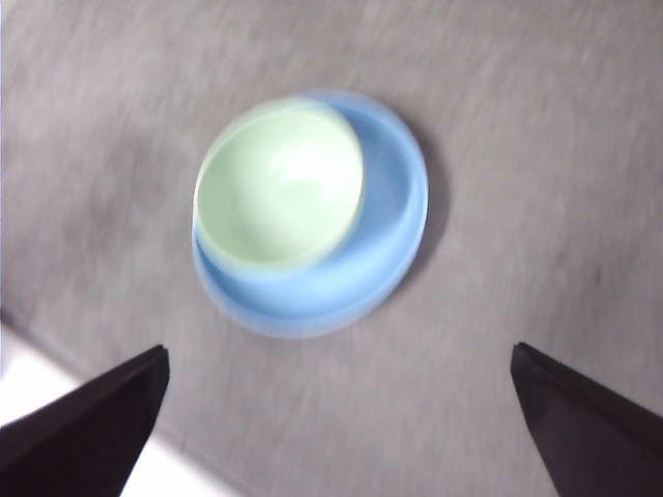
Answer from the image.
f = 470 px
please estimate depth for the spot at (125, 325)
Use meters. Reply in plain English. The spot at (125, 325) is at a depth of 0.418 m.
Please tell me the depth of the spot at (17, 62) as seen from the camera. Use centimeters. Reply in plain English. Measured from the camera, the spot at (17, 62) is 57.7 cm away.
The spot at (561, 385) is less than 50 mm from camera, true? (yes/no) no
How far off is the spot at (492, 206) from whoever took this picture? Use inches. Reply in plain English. Measured from the camera, the spot at (492, 206) is 13.1 in away.
